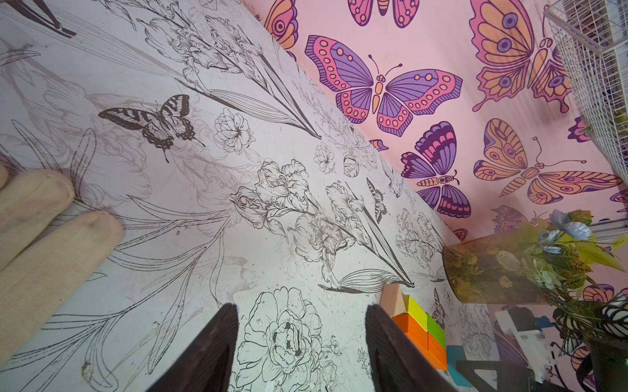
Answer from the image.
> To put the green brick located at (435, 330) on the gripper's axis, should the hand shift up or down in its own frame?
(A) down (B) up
A
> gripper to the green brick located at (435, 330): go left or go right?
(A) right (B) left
A
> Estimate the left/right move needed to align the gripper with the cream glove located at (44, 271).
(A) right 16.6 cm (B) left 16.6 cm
B
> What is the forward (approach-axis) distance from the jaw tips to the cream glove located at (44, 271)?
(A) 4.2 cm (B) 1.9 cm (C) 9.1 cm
A
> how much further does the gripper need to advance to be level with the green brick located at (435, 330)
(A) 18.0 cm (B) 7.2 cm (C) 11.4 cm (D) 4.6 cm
A
